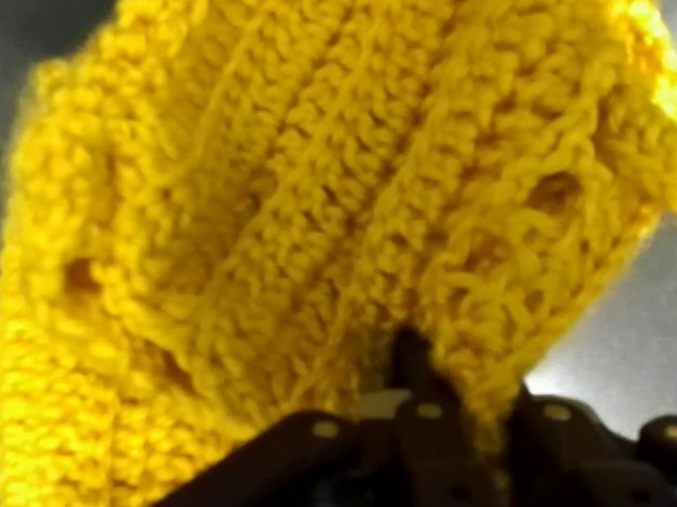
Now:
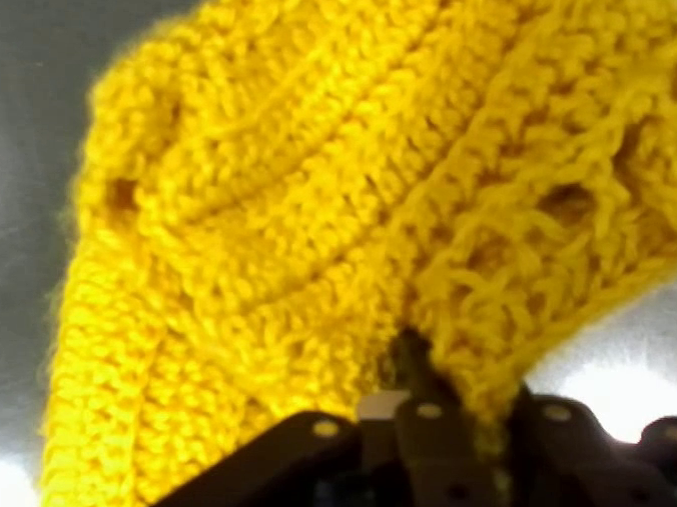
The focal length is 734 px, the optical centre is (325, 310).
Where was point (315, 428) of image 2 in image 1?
on the gripper
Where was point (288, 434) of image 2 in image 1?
on the gripper
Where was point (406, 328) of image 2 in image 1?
moved
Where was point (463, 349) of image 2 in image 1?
moved
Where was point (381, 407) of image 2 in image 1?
moved
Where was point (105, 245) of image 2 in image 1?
moved
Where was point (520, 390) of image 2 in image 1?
on the gripper
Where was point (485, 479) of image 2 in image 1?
on the gripper
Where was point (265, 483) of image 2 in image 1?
on the gripper
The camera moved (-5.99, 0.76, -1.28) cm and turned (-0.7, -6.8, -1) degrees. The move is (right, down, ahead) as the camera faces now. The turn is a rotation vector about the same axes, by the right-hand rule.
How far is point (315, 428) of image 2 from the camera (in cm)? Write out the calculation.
Same point in image 1: it moves with the camera, so can't triangulate
Estimated depth ≈ 11.9 cm
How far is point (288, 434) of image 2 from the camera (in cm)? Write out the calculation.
Same point in image 1: it moves with the camera, so can't triangulate
Estimated depth ≈ 11.8 cm
